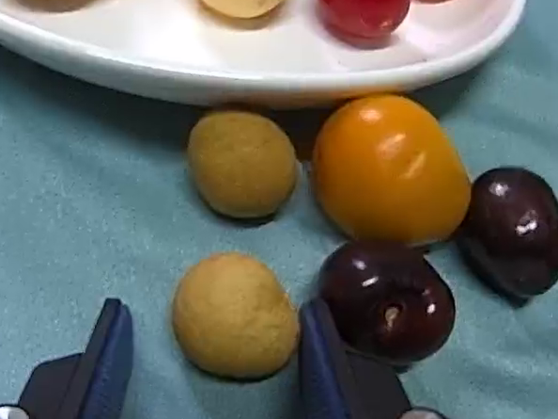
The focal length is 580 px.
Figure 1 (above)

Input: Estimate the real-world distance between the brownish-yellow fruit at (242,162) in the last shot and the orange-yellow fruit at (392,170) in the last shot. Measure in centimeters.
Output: 3.5
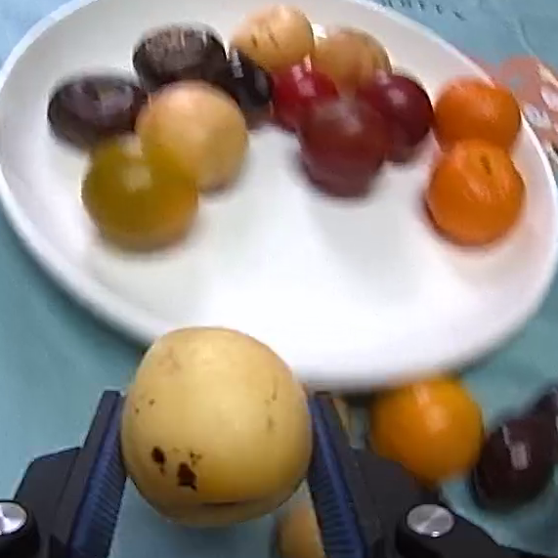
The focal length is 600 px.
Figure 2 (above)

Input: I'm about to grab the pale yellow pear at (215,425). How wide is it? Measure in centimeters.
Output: 3.4
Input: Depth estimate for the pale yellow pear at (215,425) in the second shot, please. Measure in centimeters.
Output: 9.4
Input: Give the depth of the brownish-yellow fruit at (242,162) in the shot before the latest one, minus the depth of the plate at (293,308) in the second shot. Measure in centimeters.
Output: -8.6
